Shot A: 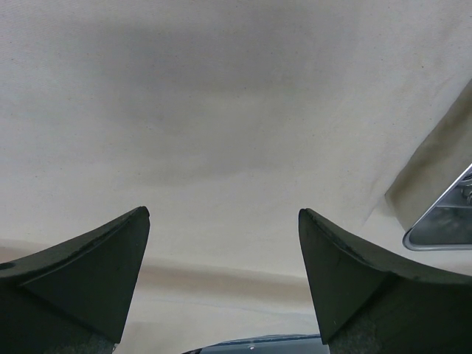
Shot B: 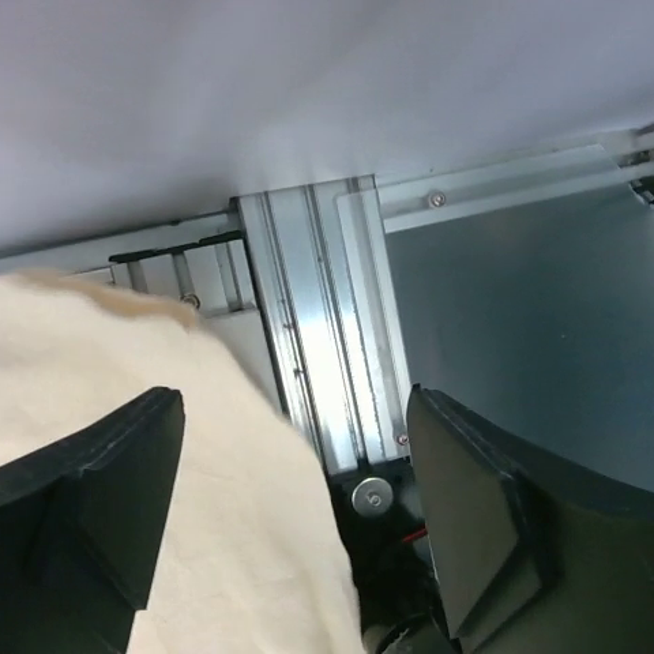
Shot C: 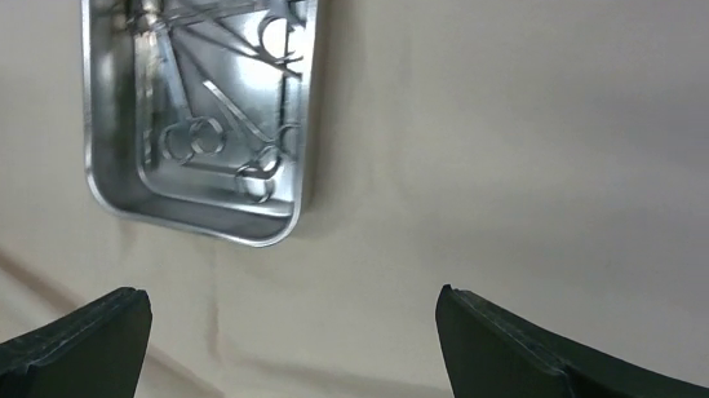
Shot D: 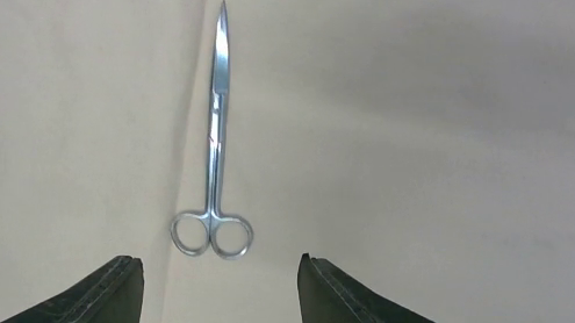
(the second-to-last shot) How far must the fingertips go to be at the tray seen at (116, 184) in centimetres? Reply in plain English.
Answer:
Looks like 25.2 centimeters.
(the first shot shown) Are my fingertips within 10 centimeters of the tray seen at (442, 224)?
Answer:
no
